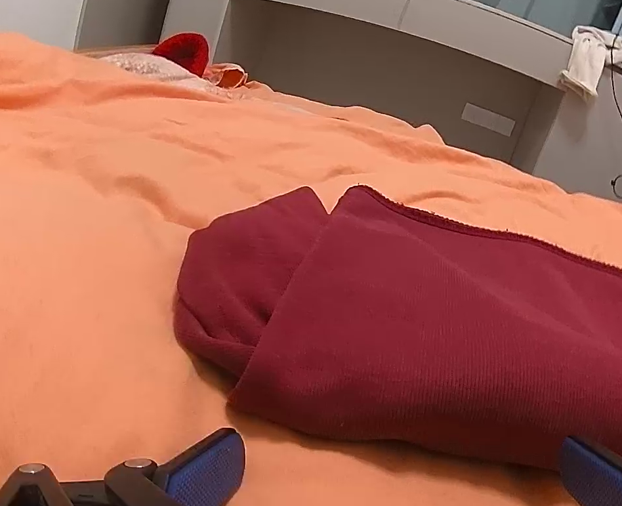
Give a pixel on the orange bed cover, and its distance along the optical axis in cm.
[35, 261], 18.8 centimeters
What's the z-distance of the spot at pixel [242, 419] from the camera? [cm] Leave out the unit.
16.6
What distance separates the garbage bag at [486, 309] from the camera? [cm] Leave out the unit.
not found
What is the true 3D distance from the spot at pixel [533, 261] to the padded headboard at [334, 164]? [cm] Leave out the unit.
not in the image
